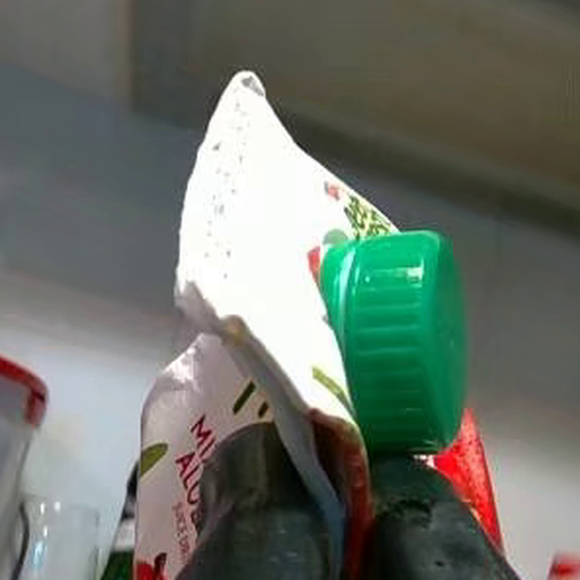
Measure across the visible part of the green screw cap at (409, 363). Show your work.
Real size ~ 2.7 cm
Edges: (379, 235), (431, 453)
Size in pixels = sqrt((431 - 379)**2 + (453 - 235)**2) = 224 px
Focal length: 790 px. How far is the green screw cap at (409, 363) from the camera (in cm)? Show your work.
Depth = focal length * real size / size in pixels = 790 * 2.7 / 224 = 9.5 cm
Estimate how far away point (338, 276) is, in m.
0.094
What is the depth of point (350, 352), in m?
0.088
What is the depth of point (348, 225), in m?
0.109
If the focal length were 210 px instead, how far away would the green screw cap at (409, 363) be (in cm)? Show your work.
Depth = focal length * real size / size in pixels = 210 * 2.7 / 224 = 2.5 cm
